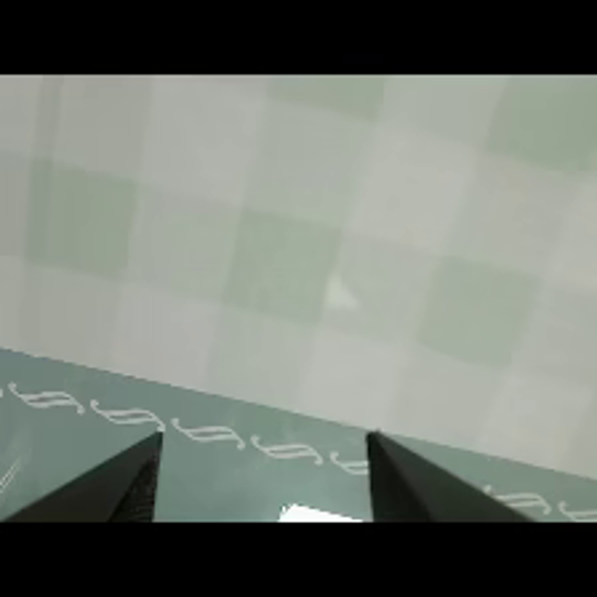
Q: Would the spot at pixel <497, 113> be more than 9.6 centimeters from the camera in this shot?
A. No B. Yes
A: B
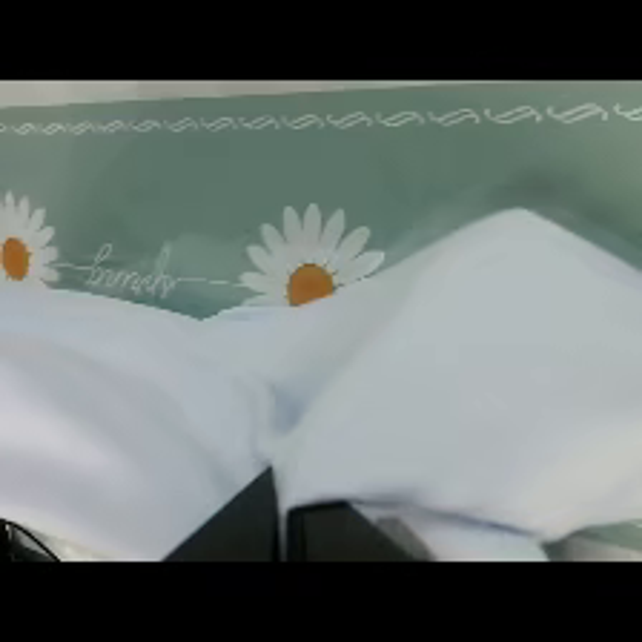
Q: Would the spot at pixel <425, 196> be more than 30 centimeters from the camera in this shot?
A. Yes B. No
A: A
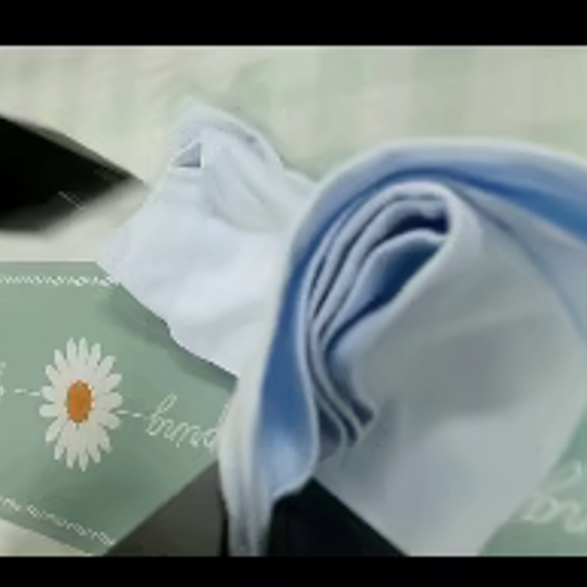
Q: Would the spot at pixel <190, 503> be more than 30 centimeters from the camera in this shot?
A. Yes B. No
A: B
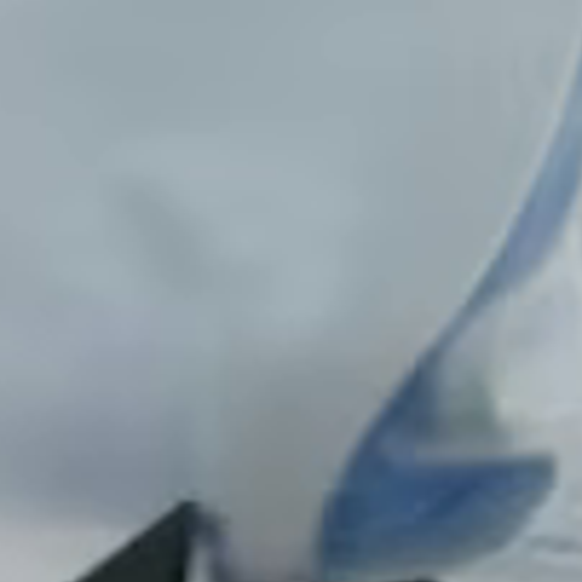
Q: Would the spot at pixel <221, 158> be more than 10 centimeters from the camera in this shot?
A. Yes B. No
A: A
